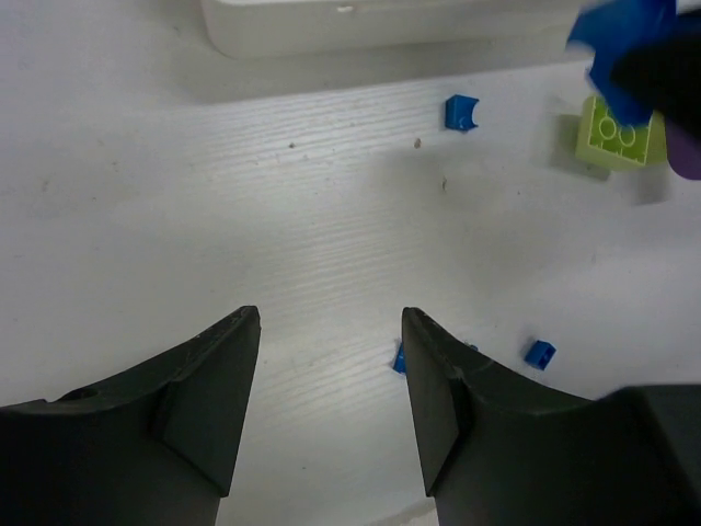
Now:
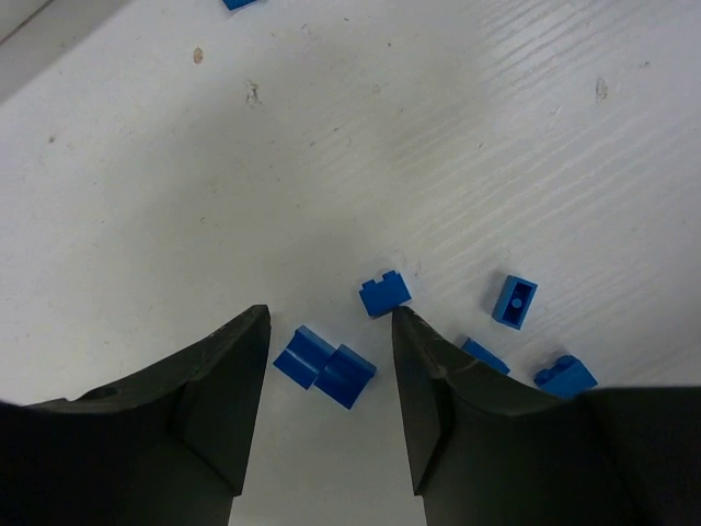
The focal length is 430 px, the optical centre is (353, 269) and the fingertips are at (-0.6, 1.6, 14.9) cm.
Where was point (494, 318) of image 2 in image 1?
[526, 361]
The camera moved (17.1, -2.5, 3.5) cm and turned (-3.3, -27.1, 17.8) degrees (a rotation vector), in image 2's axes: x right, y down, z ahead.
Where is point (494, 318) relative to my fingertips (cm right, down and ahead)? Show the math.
Match in image 1: (526, 361)
Lens distortion: small
With the camera's turn undone = (526, 361) rotated by (3.3, 27.1, -17.8) degrees = (870, 247)
Disparity in x = 870 − 494 = 376 px
Pixels from centre = 870 − 353 = 517 px
Depth = (focal length × move right − pixels from centre × move ahead) / disparity = (430 × 17.1 − 517 × 3.5) / 376 = (7353 − 1809.5) / 376 = 5543.5 / 376 = 14.7 cm
Right of the camera = (x − centre x) × depth / focal length = (494 − 353) × 14.7 / 430 = 4.8 cm
Down from the camera = (y − centre y) × depth / focal length = (318 − 269) × 14.7 / 430 = 1.7 cm
Offset = (right, down, depth) − fingertips = (4.8, 1.7, 14.7) − (-0.6, 1.6, 14.9) = (5.4, 0.1, -0.2) cm
Between the fingers? no
